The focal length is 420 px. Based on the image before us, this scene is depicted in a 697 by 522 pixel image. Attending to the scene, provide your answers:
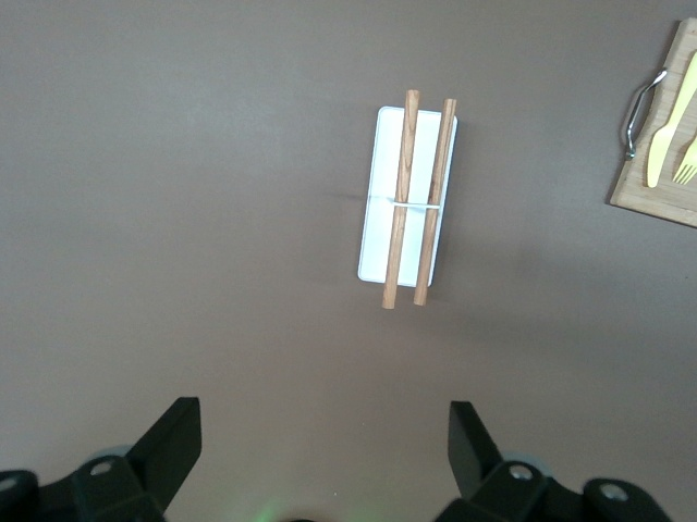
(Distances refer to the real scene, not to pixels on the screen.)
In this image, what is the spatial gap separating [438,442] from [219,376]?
13.92 inches

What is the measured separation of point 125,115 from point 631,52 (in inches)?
26.64

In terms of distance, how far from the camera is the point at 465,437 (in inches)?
4.94

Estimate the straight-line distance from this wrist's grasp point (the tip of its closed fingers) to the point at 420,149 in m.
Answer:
0.420

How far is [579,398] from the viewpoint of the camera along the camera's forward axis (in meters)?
0.631

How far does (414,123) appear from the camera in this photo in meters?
0.456

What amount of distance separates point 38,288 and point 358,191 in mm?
502

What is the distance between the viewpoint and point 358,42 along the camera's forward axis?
1.803 feet

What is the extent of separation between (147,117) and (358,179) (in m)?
0.303

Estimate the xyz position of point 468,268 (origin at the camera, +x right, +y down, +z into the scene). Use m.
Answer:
(0.166, 0.003, 0.601)

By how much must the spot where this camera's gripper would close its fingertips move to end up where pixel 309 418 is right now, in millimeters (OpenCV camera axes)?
(-55, 175, 489)

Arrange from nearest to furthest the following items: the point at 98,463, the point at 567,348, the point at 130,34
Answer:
the point at 98,463, the point at 130,34, the point at 567,348

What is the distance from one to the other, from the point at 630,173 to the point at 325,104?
1.369 feet

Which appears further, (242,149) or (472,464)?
(242,149)

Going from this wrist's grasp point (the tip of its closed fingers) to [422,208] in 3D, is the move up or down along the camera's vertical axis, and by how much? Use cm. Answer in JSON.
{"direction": "up", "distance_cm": 13.2}

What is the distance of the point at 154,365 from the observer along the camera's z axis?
0.646 meters

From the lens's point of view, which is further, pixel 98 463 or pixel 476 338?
pixel 476 338

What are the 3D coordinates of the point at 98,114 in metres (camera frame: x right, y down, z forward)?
(-0.350, -0.209, 0.579)

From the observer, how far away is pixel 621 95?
55.0 cm

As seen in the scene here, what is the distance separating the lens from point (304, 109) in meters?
0.568

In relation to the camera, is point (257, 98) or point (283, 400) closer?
point (257, 98)

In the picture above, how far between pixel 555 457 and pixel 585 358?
0.167 meters

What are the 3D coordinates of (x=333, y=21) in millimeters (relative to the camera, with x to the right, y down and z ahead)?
(-24, -319, 546)

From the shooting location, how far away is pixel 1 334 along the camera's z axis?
64.5 cm

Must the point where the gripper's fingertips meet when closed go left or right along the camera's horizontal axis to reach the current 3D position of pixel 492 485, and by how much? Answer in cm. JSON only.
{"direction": "right", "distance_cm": 4.4}

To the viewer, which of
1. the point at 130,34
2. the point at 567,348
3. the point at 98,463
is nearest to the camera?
the point at 98,463

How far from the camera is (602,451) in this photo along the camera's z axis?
646mm
